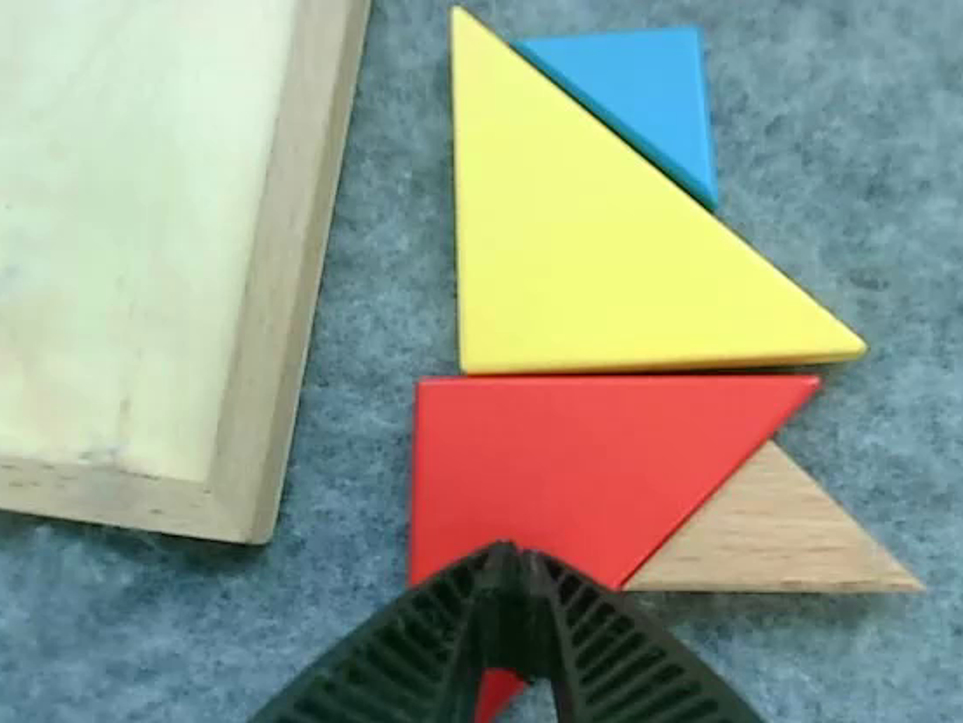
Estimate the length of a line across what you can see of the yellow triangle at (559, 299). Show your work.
True size ≈ 4.6 cm
Endpoints: (497, 374), (664, 174)
Size in pixels = √((664 − 497)² + (374 − 174)²) = 261 px
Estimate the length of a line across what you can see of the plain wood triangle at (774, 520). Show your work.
True size ≈ 2.5 cm
Endpoints: (774, 444), (774, 591)
Size in pixels = 591 − 444 = 147 px
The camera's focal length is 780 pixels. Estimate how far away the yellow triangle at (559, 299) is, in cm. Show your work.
Distance = focal length × true size / size in pixels = 780 × 4.6 / 261 = 13.7 cm
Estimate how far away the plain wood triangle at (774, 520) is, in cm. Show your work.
Distance = focal length × true size / size in pixels = 780 × 2.5 / 147 = 13.3 cm
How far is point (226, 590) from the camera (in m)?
0.14
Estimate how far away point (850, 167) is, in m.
0.14
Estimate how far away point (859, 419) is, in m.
0.14
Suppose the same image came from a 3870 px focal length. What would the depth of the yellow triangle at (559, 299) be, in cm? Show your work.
Distance = focal length × true size / size in pixels = 3870 × 4.6 / 261 = 68.2 cm
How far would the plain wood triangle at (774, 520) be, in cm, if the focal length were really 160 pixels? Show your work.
Distance = focal length × true size / size in pixels = 160 × 2.5 / 147 = 2.7 cm
